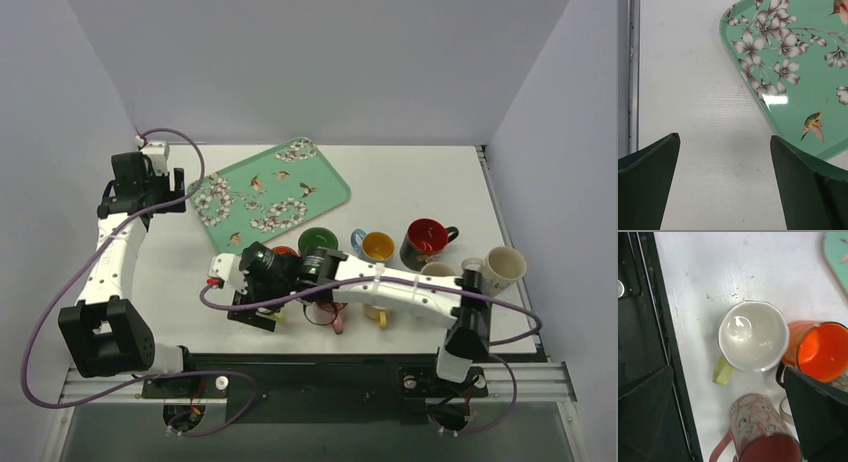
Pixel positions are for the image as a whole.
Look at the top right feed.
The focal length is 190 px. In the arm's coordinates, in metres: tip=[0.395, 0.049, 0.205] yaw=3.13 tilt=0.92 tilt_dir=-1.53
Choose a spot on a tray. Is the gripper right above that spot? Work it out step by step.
Tray: pixel (827, 72)
Going straight down, the gripper lands at: (735, 129)
Offset right in the image: about 0.158 m
Offset up in the image: about 0.101 m
Image right, in the arm's axes = (cos(yaw), sin(yaw)) = (cos(3.13), sin(3.13)) = (-1.000, 0.012)
Image up, in the arm's axes = (-sin(yaw), cos(yaw)) = (-0.012, -1.000)
Move = offset right * image right + offset up * image up = 0.158 * (-1.000, 0.012) + 0.101 * (-0.012, -1.000) = (-0.159, -0.099) m
Goal = tip + move = (0.395, 0.049) + (-0.159, -0.099) = (0.236, -0.050) m
Distance to move = sqrt((-0.159)^2 + (-0.099)^2) = 0.187 m
Lined up (within 0.02 m)? 0.187 >= 0.02, so no
